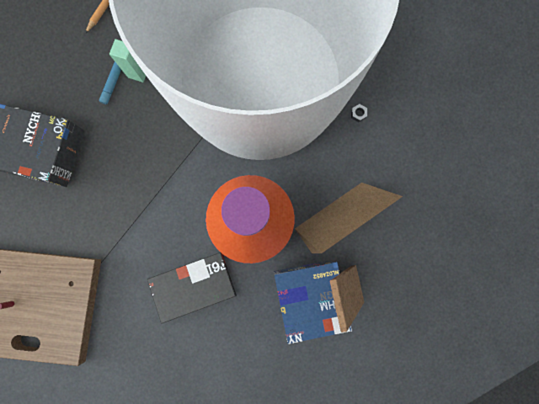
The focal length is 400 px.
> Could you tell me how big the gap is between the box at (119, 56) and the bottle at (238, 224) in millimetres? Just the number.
177
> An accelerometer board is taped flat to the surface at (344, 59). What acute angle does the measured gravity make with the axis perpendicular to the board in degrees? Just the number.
83
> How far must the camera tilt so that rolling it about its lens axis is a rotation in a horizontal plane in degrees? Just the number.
7
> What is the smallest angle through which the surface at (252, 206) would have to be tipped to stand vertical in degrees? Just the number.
90
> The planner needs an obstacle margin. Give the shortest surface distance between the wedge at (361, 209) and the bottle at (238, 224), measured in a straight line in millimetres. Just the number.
8
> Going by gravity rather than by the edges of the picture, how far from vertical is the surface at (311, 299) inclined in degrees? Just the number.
90
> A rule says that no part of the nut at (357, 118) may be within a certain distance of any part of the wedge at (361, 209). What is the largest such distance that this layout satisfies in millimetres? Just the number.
69
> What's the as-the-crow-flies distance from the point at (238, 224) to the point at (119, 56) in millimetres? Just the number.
258
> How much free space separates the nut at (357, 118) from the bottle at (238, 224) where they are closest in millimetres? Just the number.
130
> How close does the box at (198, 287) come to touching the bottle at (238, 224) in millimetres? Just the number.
11
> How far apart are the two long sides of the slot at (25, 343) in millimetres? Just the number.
15
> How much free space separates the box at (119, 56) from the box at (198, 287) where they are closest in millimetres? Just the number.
211
